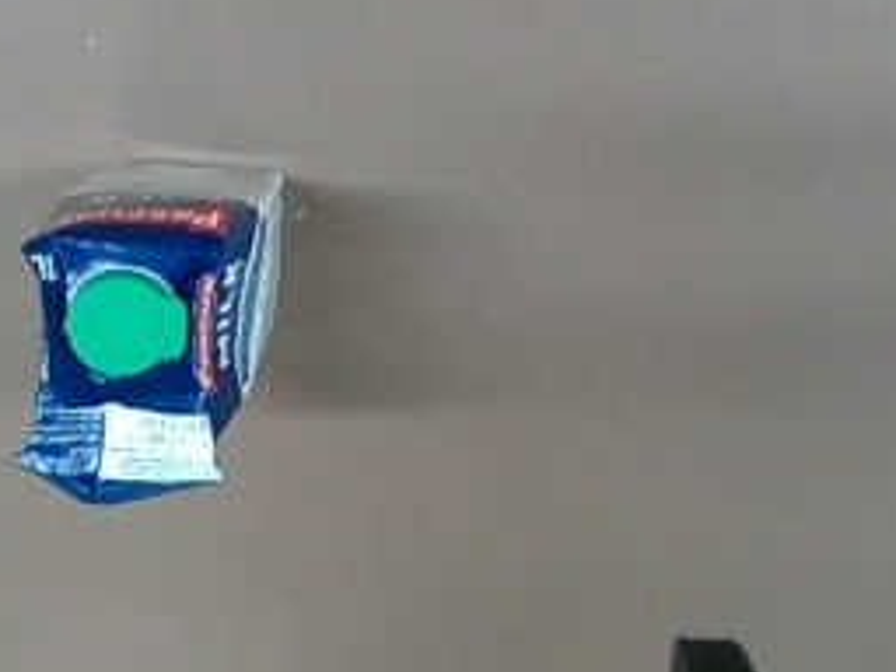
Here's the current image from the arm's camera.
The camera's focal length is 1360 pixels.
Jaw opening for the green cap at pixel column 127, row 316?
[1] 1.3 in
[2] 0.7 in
[1]
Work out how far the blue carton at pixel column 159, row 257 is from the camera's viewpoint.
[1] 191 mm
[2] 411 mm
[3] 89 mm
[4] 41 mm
[2]
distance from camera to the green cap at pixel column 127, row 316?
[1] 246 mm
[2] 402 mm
[2]
